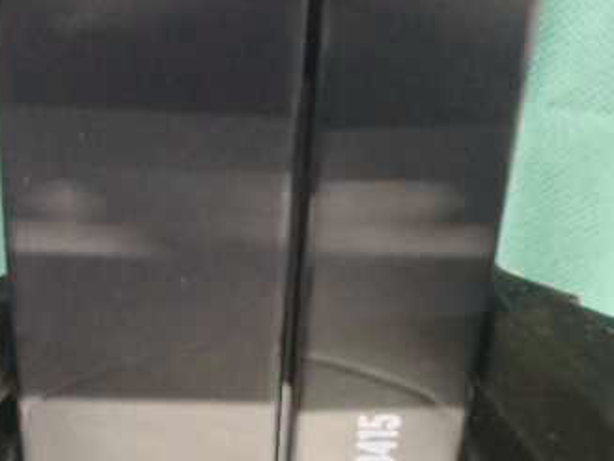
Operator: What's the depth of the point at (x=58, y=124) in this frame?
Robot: 123mm
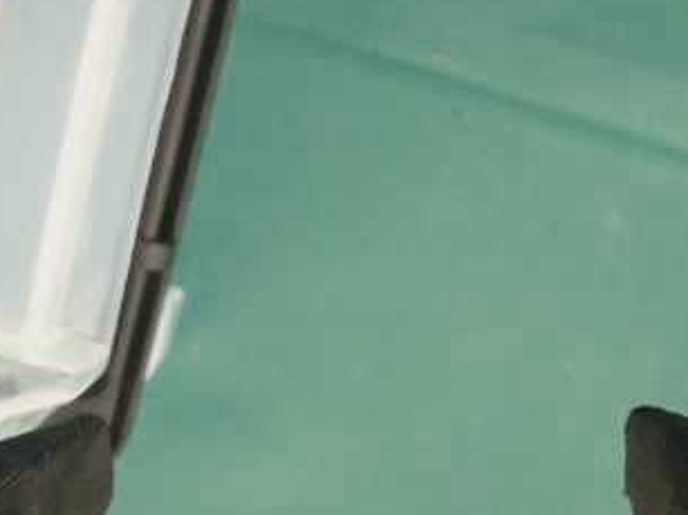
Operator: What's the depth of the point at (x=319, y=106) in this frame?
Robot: 375mm
